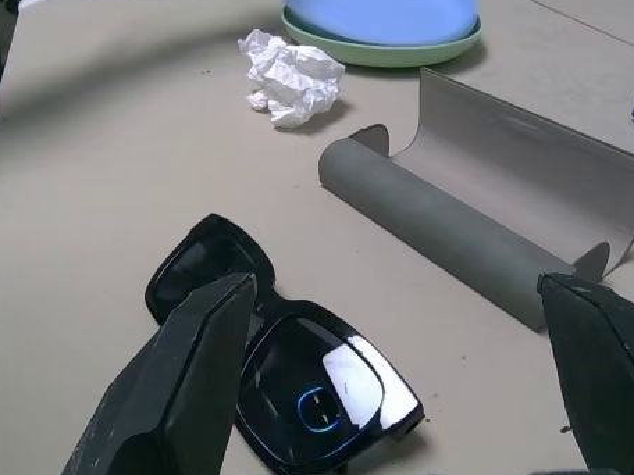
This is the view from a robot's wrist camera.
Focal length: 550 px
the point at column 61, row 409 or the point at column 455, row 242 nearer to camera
Closer: the point at column 61, row 409
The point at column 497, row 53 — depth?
That's 513 millimeters.
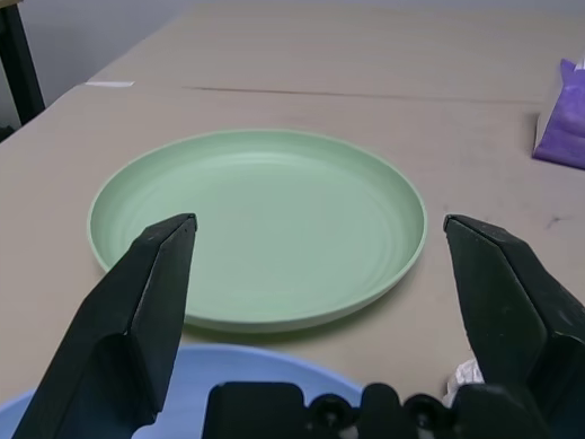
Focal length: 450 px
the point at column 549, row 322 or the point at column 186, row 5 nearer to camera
Closer: the point at column 549, row 322
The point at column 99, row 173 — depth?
That's 323 millimeters.
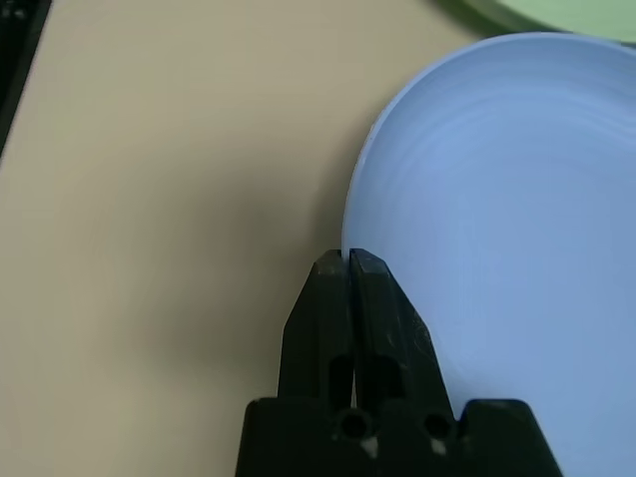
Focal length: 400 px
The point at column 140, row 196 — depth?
That's 168 millimeters.
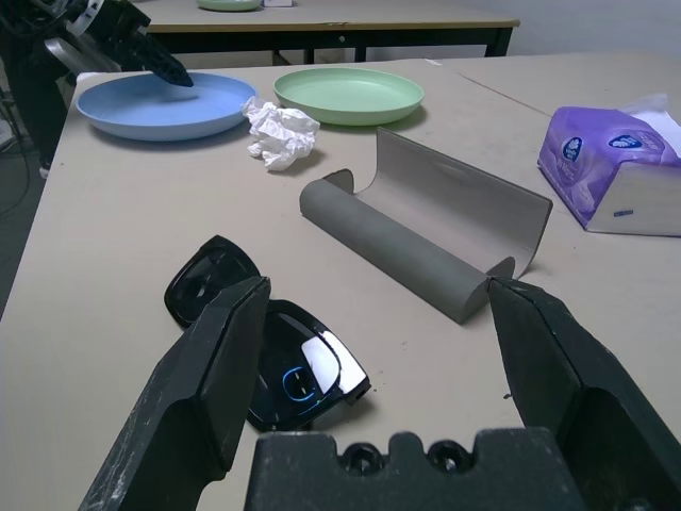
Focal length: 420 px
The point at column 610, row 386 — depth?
That's 75 millimeters.
